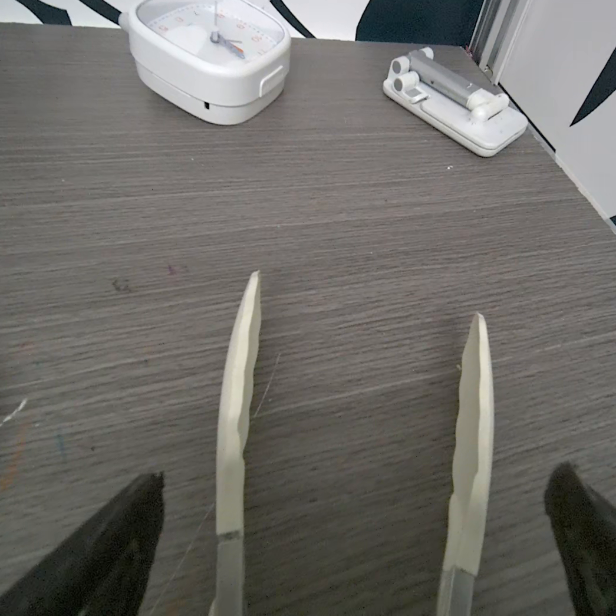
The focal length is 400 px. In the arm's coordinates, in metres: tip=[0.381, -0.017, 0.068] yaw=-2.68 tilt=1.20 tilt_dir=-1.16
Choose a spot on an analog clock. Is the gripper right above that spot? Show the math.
Analog clock: pixel (211, 62)
Where the gripper would land: (336, 540)
Offset right in the image ≈ -0.088 m
Offset up in the image ≈ 0.231 m
Image right, in the arm's axes = (cos(yaw), sin(yaw)) = (cos(-2.68), sin(-2.68)) = (-0.895, -0.445)
Image up, in the arm's axes = (-sin(yaw), cos(yaw)) = (0.445, -0.895)
Move = offset right · image right + offset up · image up = -0.088 · (-0.895, -0.445) + 0.231 · (0.445, -0.895) = (0.182, -0.168) m
New position = tip + move = (0.381, -0.017) + (0.182, -0.168) = (0.563, -0.185) m
Length of the move = √(0.182² + (-0.168)²) = 0.248 m
Lined up (within 0.02 m)? 0.248 ≥ 0.02, so no
